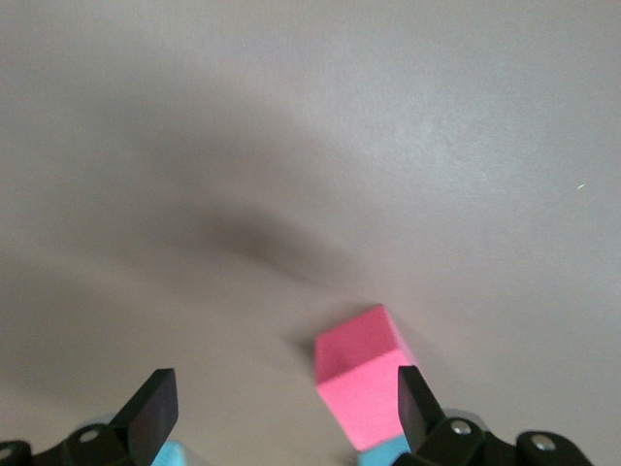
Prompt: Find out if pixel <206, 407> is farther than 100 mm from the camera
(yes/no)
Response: Yes.

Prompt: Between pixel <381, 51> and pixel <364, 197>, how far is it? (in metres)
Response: Pixel <381, 51> lies at a distance from pixel <364, 197> of about 0.093 m.

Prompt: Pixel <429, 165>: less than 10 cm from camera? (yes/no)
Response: No.

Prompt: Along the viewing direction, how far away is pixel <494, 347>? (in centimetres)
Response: The distance from the camera to pixel <494, 347> is 28.9 cm.

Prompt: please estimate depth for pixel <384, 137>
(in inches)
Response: From the lens, pixel <384, 137> is about 9.8 in away.

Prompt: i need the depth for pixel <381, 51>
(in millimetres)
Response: The distance from the camera to pixel <381, 51> is 236 mm.

